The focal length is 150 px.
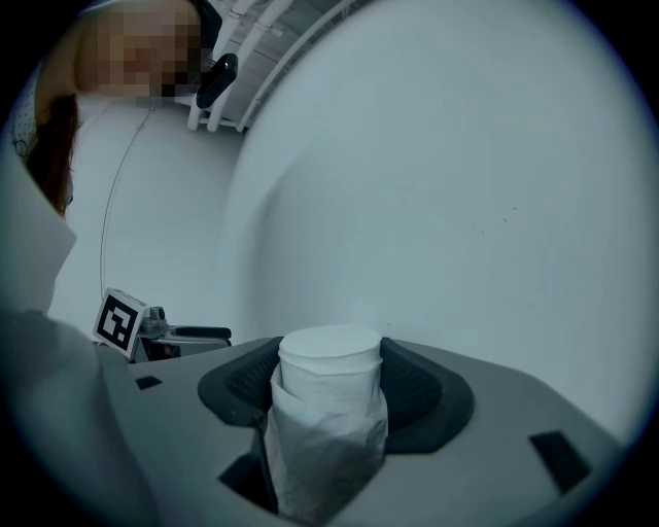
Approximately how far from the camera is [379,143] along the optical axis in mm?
120

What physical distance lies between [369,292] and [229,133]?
1.804 metres

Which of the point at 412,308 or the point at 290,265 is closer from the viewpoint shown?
the point at 412,308

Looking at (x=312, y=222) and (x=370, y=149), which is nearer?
(x=370, y=149)

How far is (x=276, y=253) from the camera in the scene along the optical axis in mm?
239

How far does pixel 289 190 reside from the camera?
23.1cm

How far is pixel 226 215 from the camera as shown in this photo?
794 millimetres

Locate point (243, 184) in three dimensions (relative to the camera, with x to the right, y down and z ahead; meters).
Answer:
(-0.344, -0.310, 0.535)

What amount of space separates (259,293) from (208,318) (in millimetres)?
833

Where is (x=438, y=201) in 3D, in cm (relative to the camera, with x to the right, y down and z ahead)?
(7.0, -4.0, 8.5)

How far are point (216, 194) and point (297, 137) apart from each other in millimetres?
1068

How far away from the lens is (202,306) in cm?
76.7

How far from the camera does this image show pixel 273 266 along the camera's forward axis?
9.58 inches

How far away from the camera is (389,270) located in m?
0.107

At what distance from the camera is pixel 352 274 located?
131mm

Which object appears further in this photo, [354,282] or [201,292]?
[201,292]

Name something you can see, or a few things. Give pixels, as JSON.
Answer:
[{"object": "roll", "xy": [330, 412]}]

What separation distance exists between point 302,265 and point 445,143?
0.591 ft
